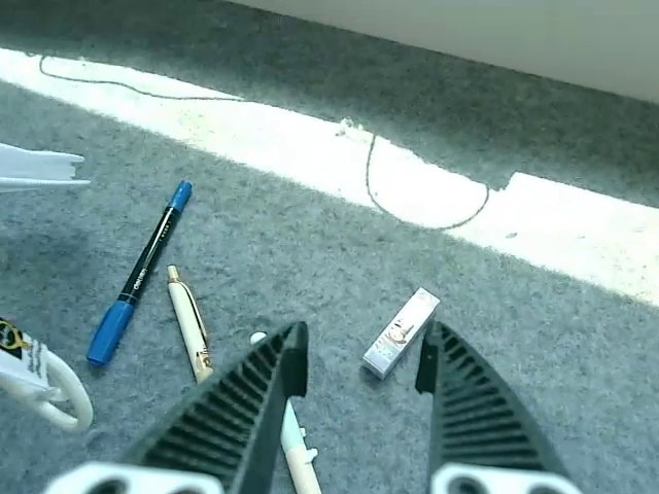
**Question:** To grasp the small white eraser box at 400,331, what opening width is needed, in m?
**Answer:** About 0.017 m.

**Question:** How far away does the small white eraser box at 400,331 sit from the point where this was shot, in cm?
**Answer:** About 27.8 cm.

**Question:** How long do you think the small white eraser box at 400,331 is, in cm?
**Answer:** About 6.3 cm.

